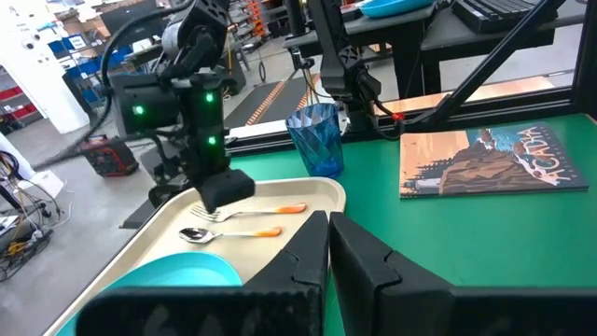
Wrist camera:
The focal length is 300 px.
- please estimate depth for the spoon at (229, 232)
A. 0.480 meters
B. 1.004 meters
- A
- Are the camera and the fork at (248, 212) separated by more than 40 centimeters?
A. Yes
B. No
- A
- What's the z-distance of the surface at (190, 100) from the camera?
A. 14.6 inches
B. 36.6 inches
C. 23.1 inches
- A
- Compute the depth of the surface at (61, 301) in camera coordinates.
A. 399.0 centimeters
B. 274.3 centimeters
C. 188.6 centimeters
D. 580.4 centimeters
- C
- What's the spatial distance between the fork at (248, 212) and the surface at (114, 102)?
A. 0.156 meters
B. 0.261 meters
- B
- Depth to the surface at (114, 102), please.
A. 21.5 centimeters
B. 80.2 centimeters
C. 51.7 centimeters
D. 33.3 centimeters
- D
